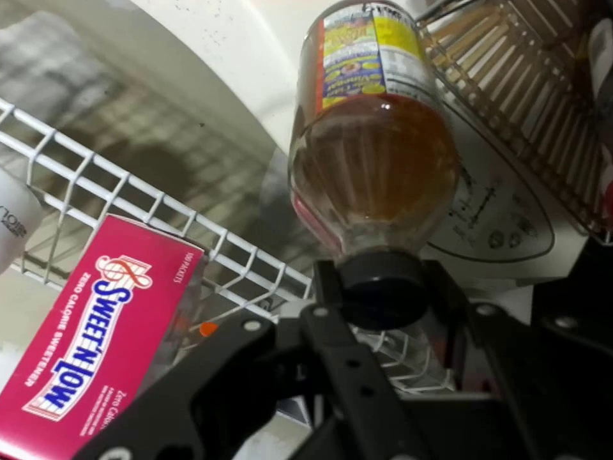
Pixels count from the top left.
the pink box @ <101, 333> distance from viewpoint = 0.254 metres
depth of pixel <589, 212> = 0.495 metres
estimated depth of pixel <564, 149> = 0.484 metres
